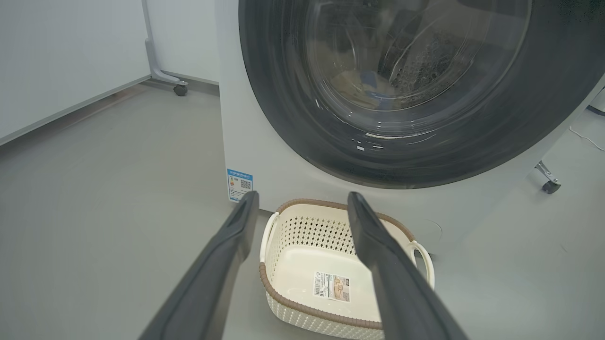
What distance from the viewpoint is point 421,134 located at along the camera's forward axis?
0.399m

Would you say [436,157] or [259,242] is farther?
[259,242]

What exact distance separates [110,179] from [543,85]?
99.7 cm

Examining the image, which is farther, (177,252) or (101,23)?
(101,23)

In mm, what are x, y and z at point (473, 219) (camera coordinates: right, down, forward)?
(369, 119, 486)

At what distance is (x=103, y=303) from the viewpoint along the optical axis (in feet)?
1.418

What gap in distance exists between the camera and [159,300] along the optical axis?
1.467ft

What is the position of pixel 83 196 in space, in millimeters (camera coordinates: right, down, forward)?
(-605, 91, 625)

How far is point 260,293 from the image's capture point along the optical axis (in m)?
0.484

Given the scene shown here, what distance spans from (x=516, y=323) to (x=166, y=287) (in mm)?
771

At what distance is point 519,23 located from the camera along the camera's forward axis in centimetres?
29.1

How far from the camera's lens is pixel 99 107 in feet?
3.313

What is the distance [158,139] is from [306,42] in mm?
754

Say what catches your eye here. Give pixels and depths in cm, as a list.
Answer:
- castor-wheeled metal leg [149, 44]: 110.3 cm

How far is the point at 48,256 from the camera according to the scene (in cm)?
48.6

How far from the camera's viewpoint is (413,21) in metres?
0.338

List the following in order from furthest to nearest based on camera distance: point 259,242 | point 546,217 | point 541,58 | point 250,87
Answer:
point 546,217 > point 259,242 > point 250,87 > point 541,58

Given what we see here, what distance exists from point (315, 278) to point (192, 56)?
1135 mm
